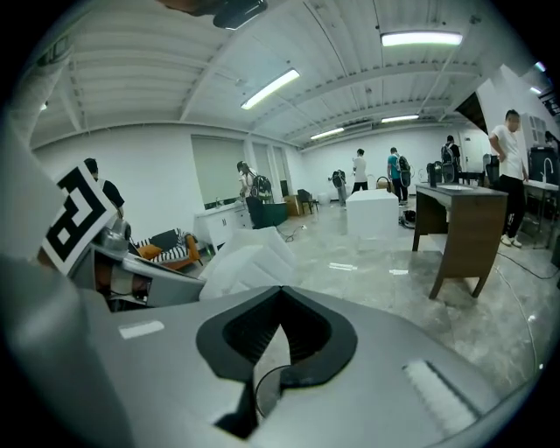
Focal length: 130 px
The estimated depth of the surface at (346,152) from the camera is 4.47m.
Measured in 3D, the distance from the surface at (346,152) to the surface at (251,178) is 4.22m.
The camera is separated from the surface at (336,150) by 4.62m.
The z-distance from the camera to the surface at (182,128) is 2.02m.
